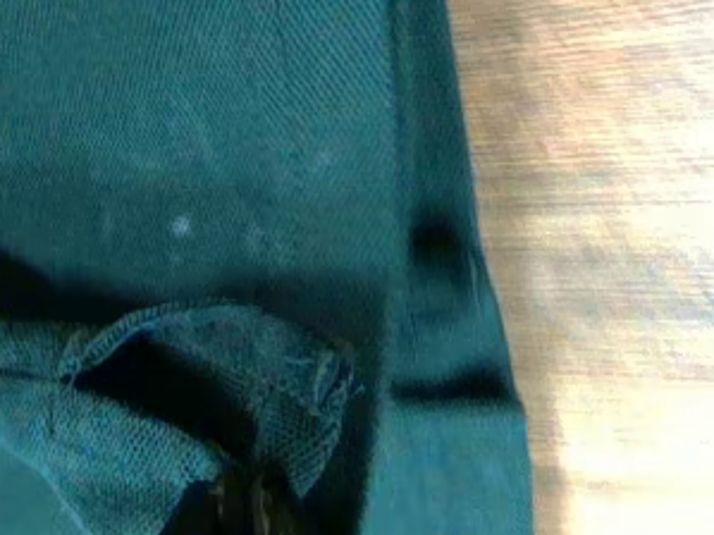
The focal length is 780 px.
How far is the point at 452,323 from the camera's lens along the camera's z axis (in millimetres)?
132

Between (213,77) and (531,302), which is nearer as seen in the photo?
(213,77)

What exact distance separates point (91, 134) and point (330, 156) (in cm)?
4.1

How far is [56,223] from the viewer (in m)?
0.135

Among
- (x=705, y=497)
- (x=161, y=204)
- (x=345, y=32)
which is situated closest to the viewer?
(x=345, y=32)

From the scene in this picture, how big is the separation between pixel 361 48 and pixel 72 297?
7.3 centimetres

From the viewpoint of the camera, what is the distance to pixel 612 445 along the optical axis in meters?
0.148

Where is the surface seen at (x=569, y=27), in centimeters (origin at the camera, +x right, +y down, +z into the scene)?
(2.9, -3.4, 11.3)

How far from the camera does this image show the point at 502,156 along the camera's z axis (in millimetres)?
124

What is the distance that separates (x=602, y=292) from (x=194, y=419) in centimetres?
7.2

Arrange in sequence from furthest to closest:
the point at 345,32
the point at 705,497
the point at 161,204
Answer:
the point at 705,497 → the point at 161,204 → the point at 345,32

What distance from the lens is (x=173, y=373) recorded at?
0.441 ft

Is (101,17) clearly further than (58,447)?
No

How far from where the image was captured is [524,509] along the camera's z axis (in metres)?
0.151

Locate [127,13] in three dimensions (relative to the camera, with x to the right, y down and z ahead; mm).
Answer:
(-35, -39, 112)

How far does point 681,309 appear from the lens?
0.434 ft

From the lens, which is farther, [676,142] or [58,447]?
[58,447]

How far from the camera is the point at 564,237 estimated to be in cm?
13.0

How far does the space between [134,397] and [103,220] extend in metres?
0.033

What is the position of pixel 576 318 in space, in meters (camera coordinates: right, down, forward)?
(0.036, 0.008, 0.136)

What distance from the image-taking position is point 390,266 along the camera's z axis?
0.404ft

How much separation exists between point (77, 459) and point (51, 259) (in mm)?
39
